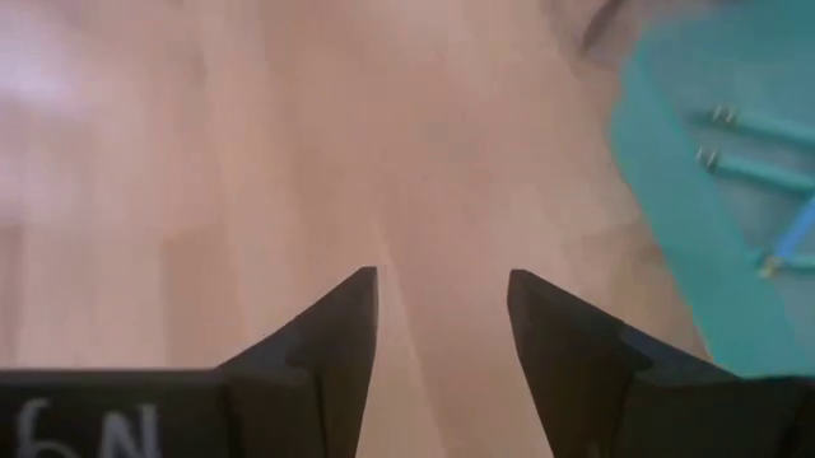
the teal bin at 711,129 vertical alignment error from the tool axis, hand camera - up by 28 mm
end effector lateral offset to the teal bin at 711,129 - right by 167 mm
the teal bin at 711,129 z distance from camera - 238 mm
